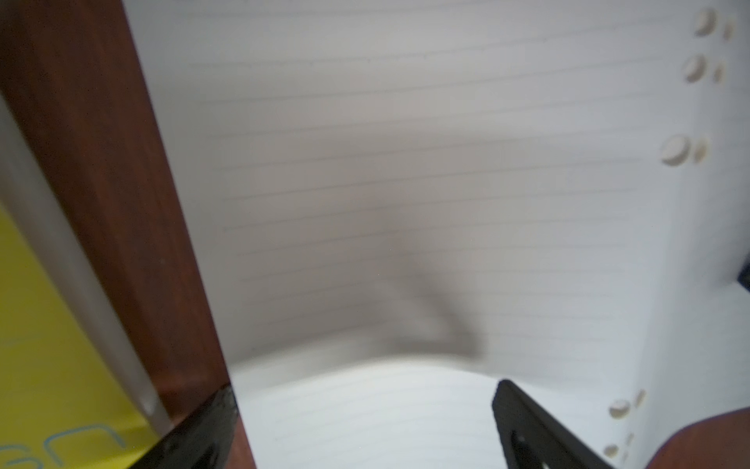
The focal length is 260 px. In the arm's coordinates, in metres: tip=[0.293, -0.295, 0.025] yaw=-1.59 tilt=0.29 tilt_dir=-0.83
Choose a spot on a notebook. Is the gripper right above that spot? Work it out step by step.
Notebook: at (462, 179)
Going straight down, the gripper lands at: (366, 370)
Error right in the image ≈ 0.031 m
Error up in the image ≈ 0.069 m
Image right, in the arm's axes = (cos(yaw), sin(yaw)) = (cos(-1.59), sin(-1.59)) = (-0.019, -1.000)
Image up, in the arm's axes = (-sin(yaw), cos(yaw)) = (1.000, -0.019)
Move = error right × image right + error up × image up = 0.031 × (-0.019, -1.000) + 0.069 × (1.000, -0.019) = (0.068, -0.032) m
Target = tip + move = (0.293, -0.295) + (0.068, -0.032) = (0.361, -0.327) m
Length of the move = √(0.068² + (-0.032)²) = 0.075 m
Lined up (within 0.02 m)? 0.075 ≥ 0.02, so no
